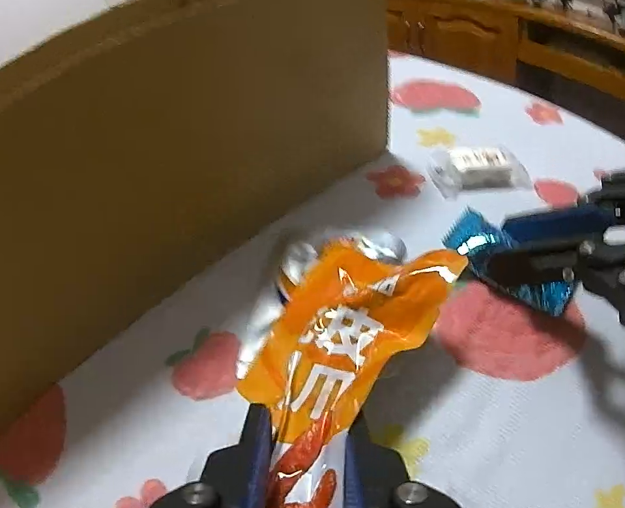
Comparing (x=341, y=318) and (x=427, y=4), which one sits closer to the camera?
(x=341, y=318)

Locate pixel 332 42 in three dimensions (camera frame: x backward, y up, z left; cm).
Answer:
(-18.0, 10.6, -1.0)

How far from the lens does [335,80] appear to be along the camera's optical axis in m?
0.197

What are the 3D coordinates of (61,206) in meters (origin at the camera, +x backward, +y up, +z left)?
(-0.129, 0.021, 0.093)

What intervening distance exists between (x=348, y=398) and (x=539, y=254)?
100mm

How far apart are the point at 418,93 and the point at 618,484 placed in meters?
0.325

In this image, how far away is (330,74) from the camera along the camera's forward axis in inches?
7.52

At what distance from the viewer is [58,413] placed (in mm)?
150

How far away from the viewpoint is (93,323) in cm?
16.5

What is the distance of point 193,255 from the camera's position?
19.1 centimetres

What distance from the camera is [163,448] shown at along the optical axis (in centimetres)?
13.6

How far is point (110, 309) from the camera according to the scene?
16.8 cm

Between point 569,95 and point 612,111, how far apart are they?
7.23 inches

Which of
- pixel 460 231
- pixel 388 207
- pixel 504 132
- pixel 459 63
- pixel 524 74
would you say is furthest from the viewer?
pixel 459 63

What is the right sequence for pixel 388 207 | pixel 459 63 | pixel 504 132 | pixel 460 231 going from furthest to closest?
pixel 459 63 > pixel 504 132 > pixel 388 207 > pixel 460 231

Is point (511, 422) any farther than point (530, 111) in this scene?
No

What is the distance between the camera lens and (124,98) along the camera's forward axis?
12.6cm

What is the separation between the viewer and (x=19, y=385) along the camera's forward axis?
14.4 cm

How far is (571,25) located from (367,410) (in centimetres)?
123.1

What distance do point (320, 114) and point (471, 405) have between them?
15.7 centimetres

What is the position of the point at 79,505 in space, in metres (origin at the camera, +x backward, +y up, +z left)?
(-0.119, -0.098, 0.096)

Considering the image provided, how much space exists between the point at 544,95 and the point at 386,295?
5.150 ft

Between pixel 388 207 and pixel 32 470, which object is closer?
pixel 32 470
